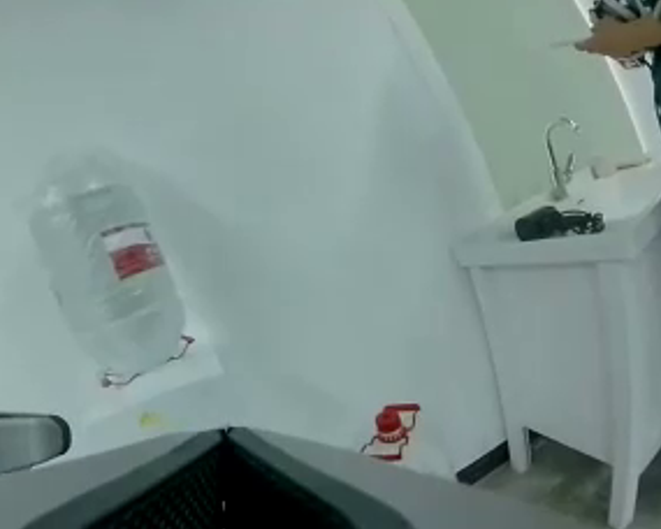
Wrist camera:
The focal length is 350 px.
Judging by eye, the spot at pixel (300, 170) is ninety-five centimetres from the camera.
The distance from the camera to the spot at pixel (497, 430) is one hundred seventeen centimetres.
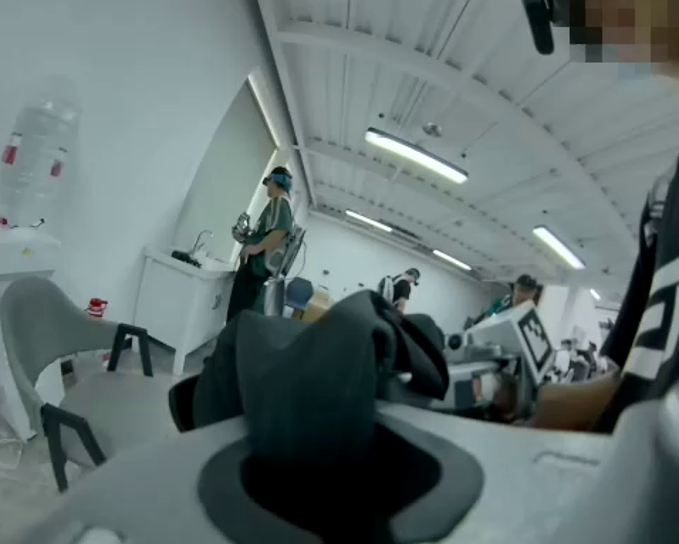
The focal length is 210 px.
Judging by eye, the white counter at (182, 297) is one hundred twenty-two centimetres from the camera.
The distance from the camera to the person at (266, 240) is one hundred forty-seven centimetres.
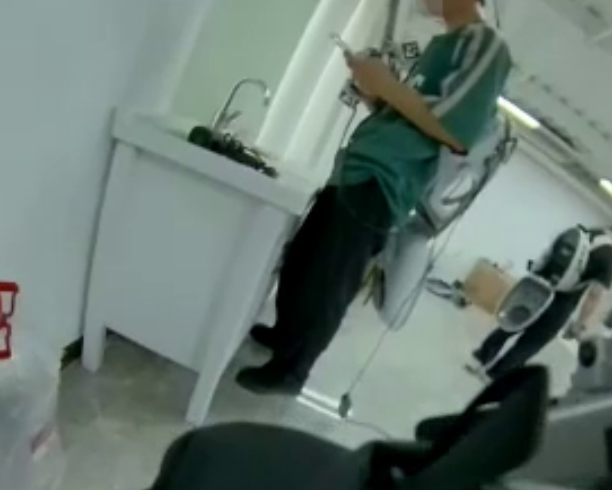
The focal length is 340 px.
Judging by eye, the white desk at (188, 242) is eighty-seven centimetres from the camera.
The distance from the camera to the spot at pixel (400, 28) is four hundred twelve centimetres.
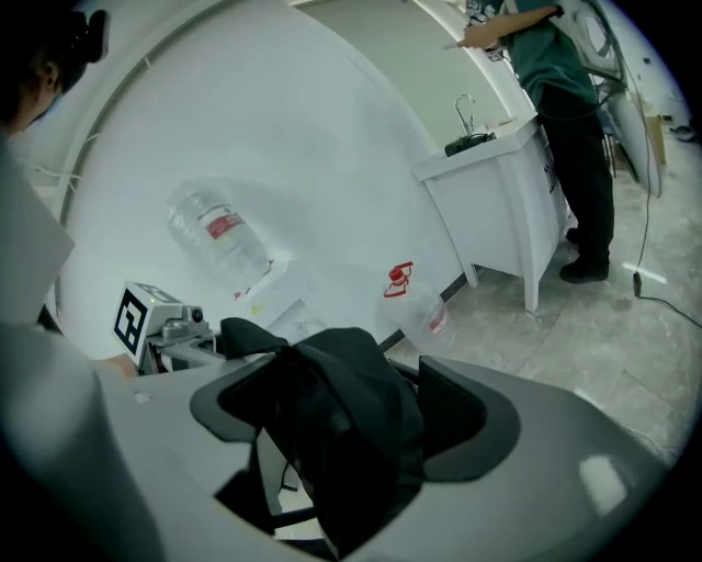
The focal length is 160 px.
Judging by eye, the spot at pixel (430, 333) is seventy-five centimetres from the camera.
The distance from the camera to the spot at pixel (231, 147) is fifty-five centimetres.
